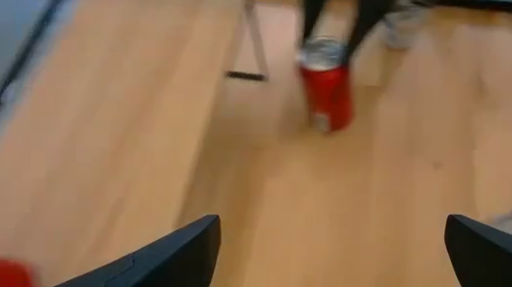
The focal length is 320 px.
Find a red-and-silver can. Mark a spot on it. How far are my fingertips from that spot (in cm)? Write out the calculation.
Where the fingertips would meet: pixel (329, 228), depth ≈ 11.0 cm
Red-and-silver can: pixel (324, 71), depth ≈ 35.2 cm
Ahead = object depth − fingertip depth = 35.2 − 11.0 = 24.2 cm
Right of the fingertips ≈ 1.7 cm
Down from the fingertips ≈ -13.2 cm
Total distance = √(ahead² + right² + down²) = √(24.2² + 1.7² + (-13.2)²) = 27.6 cm
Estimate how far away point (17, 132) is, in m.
0.304
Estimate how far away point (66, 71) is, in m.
0.331
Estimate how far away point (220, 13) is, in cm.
35.8
